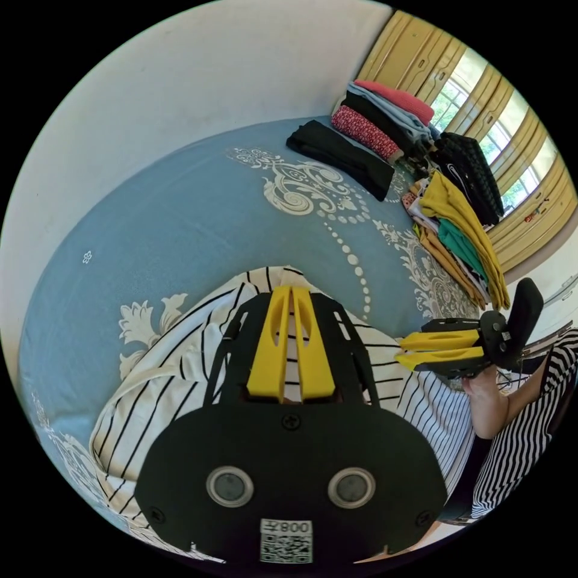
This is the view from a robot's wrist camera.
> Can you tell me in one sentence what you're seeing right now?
I see a striped garment spread on a blue patterned bed, with stacks of folded clothes near the far edge and two grippers with yellow fingers, one of them held by a person in a striped top.
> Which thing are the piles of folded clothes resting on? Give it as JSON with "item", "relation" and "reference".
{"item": "piles of folded clothes", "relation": "on", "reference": "bed"}
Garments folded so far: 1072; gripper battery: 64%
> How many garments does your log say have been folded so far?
The log says 1072 garments have been folded so far.
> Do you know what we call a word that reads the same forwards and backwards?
A palindrome
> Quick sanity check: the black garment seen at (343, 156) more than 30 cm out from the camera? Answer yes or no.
yes
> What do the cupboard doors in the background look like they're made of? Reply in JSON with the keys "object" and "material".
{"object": "cupboard doors", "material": "wood"}
